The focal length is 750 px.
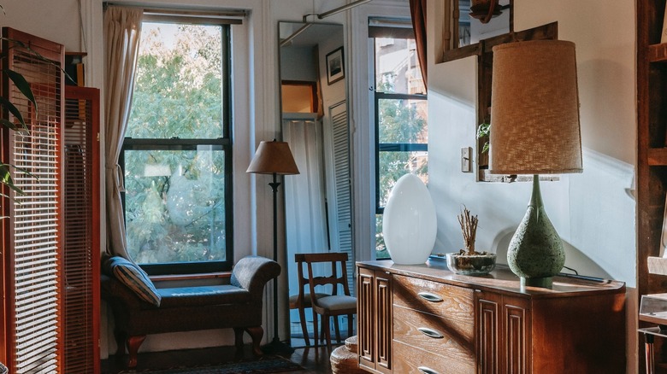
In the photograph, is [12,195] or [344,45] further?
[344,45]

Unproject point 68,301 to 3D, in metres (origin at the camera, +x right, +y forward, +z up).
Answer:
(-1.83, 5.21, -0.80)

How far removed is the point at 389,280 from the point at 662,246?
1.66m

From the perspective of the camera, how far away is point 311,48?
6688 millimetres

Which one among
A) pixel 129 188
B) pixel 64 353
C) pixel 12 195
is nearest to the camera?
pixel 12 195

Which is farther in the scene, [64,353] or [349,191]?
[349,191]

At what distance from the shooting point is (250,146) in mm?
6652

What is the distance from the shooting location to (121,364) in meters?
5.80

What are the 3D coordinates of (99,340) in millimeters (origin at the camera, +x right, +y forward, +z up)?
(-1661, 5344, -1090)

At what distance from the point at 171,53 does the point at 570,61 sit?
423 cm

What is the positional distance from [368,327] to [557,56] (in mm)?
1928

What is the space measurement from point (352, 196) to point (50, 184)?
9.20ft

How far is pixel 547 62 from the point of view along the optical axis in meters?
3.08

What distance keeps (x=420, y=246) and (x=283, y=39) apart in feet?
10.2

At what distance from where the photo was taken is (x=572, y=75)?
3107 millimetres

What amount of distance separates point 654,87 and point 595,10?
744 mm

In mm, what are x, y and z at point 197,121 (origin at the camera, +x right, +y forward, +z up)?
(-1192, 6621, 575)

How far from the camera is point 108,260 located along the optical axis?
587cm

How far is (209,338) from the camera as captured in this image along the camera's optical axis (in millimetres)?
6434

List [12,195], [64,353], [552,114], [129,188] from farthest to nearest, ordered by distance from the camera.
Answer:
1. [129,188]
2. [64,353]
3. [12,195]
4. [552,114]

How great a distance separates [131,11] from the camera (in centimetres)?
627

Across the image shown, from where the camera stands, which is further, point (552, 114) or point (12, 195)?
point (12, 195)

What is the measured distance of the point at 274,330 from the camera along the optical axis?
6.26m
